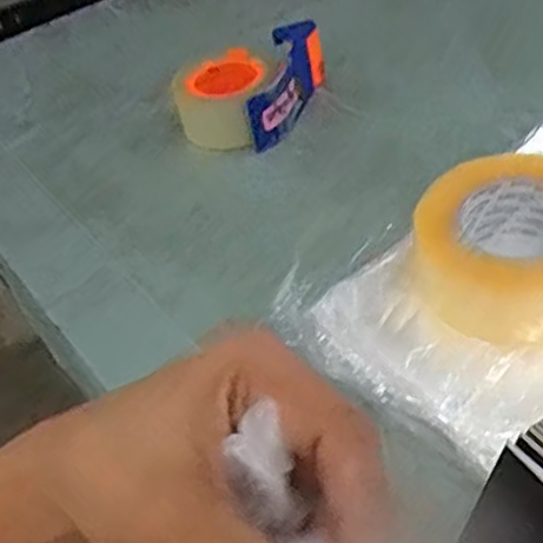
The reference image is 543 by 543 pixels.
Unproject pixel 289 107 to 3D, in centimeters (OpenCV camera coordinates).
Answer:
(1.7, -15.7, 71.8)

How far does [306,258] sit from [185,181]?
185mm

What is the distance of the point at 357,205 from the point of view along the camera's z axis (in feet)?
2.068

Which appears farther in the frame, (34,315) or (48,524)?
(34,315)

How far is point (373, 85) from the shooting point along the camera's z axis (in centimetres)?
77.2

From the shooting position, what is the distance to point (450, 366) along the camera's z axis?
460 millimetres

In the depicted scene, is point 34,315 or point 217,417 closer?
point 217,417

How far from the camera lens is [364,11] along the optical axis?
934mm

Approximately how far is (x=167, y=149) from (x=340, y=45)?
0.258 m

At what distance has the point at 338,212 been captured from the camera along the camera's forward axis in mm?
625

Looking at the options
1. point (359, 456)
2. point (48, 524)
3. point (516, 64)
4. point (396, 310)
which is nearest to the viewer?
point (359, 456)

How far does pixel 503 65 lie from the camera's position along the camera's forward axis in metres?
0.768

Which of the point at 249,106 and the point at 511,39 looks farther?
the point at 511,39

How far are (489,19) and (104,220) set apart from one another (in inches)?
20.00

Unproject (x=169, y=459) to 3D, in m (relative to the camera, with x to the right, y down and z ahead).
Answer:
(-0.026, 0.049, 0.196)

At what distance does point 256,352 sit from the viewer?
0.195 m

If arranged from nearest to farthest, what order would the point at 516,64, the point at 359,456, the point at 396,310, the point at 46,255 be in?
the point at 359,456 → the point at 396,310 → the point at 46,255 → the point at 516,64

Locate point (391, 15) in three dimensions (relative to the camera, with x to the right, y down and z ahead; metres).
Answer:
(0.148, -0.314, 0.907)

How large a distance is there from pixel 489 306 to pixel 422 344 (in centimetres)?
5.1

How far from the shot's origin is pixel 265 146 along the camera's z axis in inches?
27.70

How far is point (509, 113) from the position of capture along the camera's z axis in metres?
0.696

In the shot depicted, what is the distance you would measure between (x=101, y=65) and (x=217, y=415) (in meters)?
0.789

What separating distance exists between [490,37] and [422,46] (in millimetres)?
77
